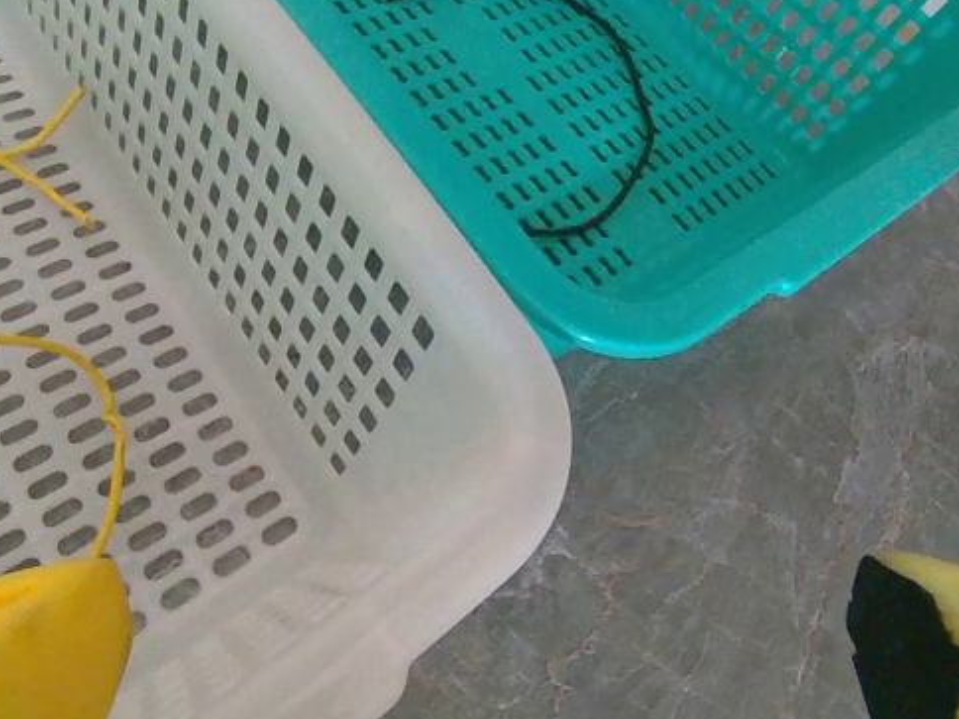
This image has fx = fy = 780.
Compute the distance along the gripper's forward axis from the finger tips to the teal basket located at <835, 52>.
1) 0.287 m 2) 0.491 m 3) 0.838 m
1

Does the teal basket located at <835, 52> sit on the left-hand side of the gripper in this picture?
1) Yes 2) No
2

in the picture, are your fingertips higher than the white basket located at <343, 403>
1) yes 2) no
2

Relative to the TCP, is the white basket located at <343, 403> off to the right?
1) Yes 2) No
2

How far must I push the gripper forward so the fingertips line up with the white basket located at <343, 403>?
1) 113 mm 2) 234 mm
1

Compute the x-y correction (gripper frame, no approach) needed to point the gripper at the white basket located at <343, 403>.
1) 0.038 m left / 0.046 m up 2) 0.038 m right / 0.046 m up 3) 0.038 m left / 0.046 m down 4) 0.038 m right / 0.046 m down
3

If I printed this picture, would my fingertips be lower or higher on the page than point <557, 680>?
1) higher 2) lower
1

